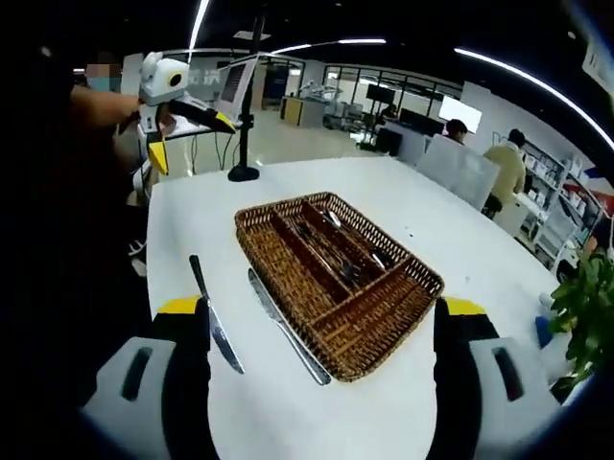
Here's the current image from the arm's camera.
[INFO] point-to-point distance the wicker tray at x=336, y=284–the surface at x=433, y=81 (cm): 615
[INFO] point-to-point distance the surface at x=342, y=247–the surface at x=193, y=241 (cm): 30
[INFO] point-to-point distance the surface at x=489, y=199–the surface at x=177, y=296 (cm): 236
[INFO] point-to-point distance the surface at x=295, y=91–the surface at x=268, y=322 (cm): 676
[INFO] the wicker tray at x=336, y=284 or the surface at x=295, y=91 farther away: surface at x=295, y=91
